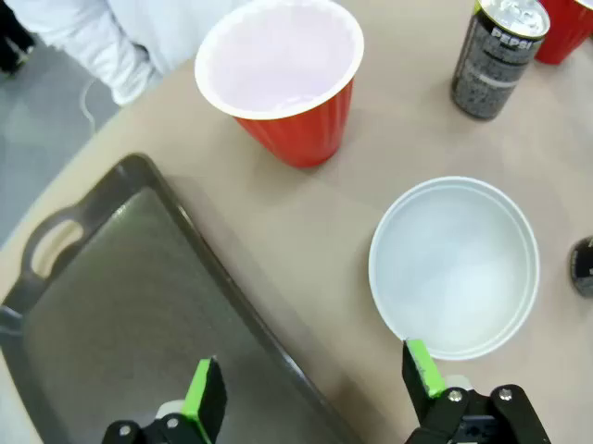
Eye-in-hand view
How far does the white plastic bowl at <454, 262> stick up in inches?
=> 1.8
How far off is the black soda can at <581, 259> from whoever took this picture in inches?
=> 7.6
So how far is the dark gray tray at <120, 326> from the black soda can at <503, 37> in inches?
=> 14.1
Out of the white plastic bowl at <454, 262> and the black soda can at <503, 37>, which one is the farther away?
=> white plastic bowl
